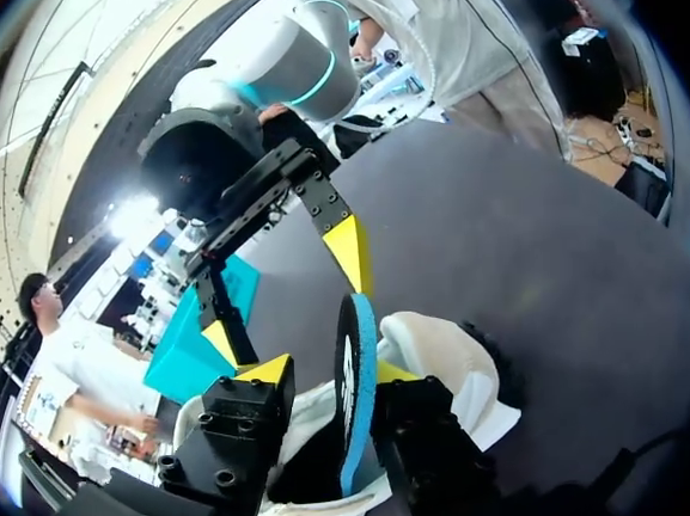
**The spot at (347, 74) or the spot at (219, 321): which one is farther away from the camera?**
spot at (347, 74)

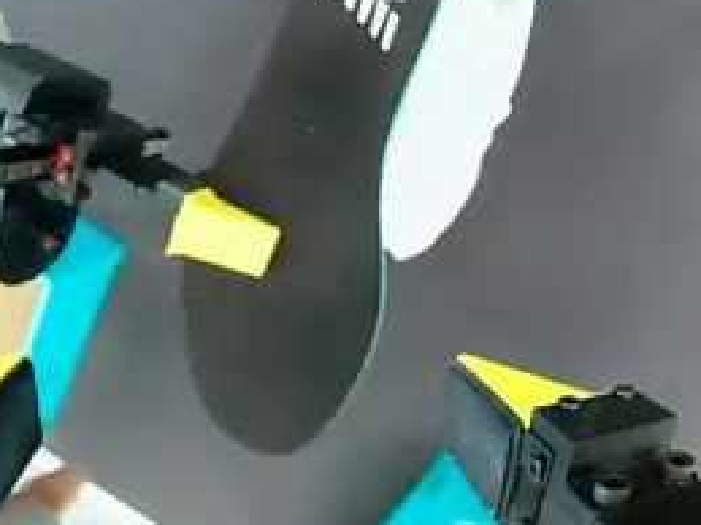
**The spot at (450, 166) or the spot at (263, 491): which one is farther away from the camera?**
spot at (263, 491)

